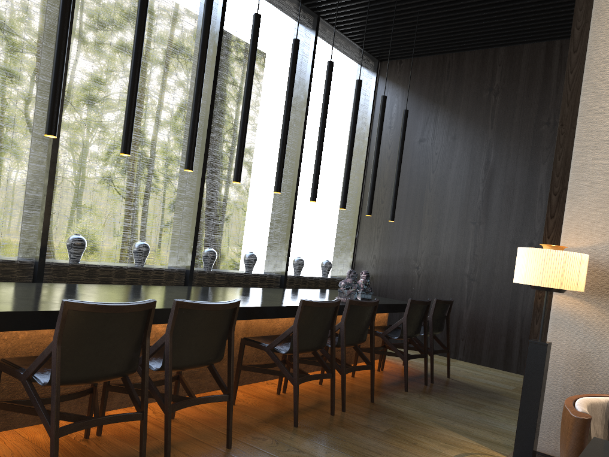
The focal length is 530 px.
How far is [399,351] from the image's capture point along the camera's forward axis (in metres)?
4.72

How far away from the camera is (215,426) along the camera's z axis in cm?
320

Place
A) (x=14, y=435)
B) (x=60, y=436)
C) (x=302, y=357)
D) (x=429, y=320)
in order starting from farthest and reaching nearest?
(x=429, y=320) > (x=302, y=357) > (x=14, y=435) > (x=60, y=436)

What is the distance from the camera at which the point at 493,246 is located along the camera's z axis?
21.3 feet

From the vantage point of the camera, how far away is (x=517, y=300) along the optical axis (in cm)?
624

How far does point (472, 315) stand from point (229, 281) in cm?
306

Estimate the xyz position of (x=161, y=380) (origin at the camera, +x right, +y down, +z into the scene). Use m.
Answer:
(-0.83, 0.88, 3.04)

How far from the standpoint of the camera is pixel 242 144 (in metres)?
4.01

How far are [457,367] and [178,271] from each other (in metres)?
3.37

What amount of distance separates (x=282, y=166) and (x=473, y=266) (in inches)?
131

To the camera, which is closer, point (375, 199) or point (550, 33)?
point (550, 33)

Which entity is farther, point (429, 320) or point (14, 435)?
point (429, 320)

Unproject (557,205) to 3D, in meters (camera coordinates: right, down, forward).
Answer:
(1.57, -0.14, 3.30)

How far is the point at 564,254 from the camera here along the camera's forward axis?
2858mm

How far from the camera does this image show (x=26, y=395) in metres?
2.82

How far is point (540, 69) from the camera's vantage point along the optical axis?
6402mm

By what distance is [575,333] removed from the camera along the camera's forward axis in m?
3.16

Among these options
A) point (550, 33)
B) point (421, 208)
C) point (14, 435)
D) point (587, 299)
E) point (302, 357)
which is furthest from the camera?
point (421, 208)

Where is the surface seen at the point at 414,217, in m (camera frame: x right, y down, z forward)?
(1.48, -0.14, 7.16)

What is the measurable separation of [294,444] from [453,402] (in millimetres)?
1953

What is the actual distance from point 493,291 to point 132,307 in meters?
5.13

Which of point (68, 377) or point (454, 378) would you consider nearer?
point (68, 377)

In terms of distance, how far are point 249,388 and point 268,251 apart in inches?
105
